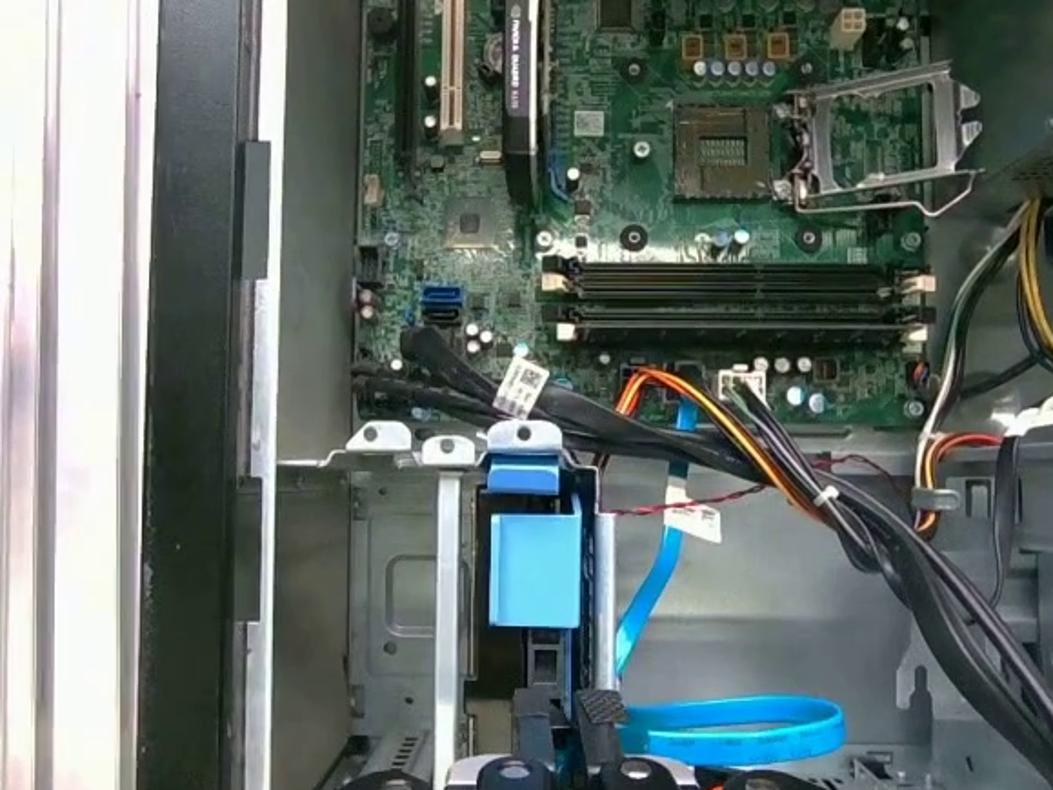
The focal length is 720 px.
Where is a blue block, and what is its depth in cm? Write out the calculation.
Position in the image: (533, 581)
Endpoints: (535, 516), (535, 627)
Apparent size = 627 − 516 = 111 px
Actual size ≈ 2.6 cm
Depth = focal length × actual size / apparent size = 720 × 2.6 / 111 = 16.9 cm
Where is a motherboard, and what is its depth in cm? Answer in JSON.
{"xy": [586, 199], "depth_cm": 31.3}
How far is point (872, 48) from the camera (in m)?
0.310
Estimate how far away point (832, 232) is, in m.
0.308
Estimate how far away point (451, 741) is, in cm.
16.9
